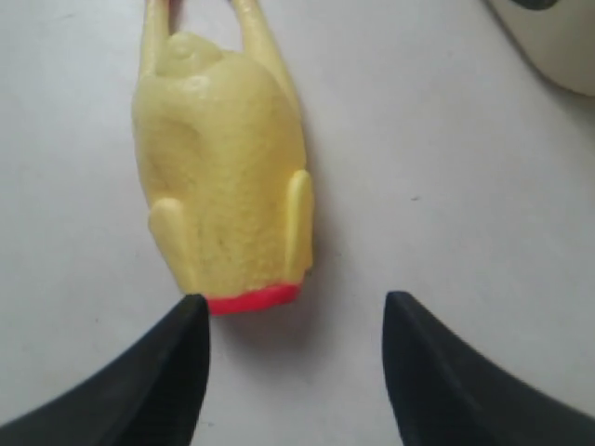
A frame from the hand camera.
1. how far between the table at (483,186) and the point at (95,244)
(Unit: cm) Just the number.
21.4
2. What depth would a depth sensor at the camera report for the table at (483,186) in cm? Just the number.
25.4
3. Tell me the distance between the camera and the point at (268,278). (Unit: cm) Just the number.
19.6
